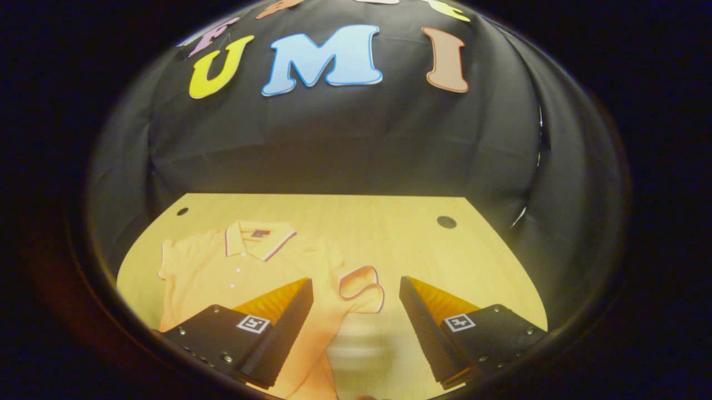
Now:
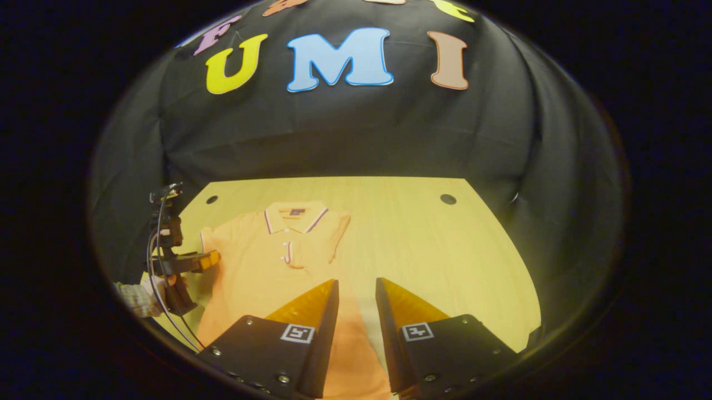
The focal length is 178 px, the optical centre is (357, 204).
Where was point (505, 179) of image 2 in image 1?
[511, 196]
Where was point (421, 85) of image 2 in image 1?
[415, 86]
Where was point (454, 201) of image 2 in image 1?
[453, 224]
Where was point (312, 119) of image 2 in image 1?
[288, 126]
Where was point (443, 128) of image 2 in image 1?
[439, 137]
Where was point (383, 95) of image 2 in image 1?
[370, 97]
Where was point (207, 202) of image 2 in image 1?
[177, 214]
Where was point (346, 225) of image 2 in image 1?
[314, 255]
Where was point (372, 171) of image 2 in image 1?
[355, 188]
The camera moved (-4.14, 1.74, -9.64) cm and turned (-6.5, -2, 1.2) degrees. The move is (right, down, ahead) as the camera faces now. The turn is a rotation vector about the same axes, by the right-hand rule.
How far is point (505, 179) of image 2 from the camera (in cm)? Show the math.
Match in image 1: (511, 196)
Lens distortion: too large to triangulate
Estimated depth ≈ 55.8 cm
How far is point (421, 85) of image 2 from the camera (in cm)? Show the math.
Match in image 1: (415, 86)
Lens distortion: too large to triangulate
Estimated depth ≈ 42.2 cm
